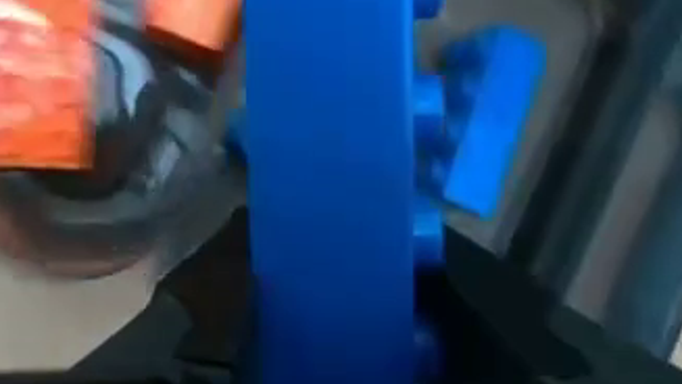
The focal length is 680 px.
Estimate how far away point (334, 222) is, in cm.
8.1
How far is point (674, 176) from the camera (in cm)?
27.1
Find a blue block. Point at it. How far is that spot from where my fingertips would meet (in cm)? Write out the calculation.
Where the fingertips would meet: at (349, 235), depth ~ 10.9 cm
Blue block: at (328, 168), depth ~ 8.1 cm
Ahead = object depth - fingertip depth = 8.1 - 10.9 = -2.8 cm
Right of the fingertips ~ -0.5 cm
Down from the fingertips ~ -1.3 cm
Straight-line distance = sqrt(ahead**2 + right**2 + down**2) = sqrt((-2.8)**2 + (-0.5)**2 + (-1.3)**2) = 3.1 cm
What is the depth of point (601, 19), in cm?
28.0
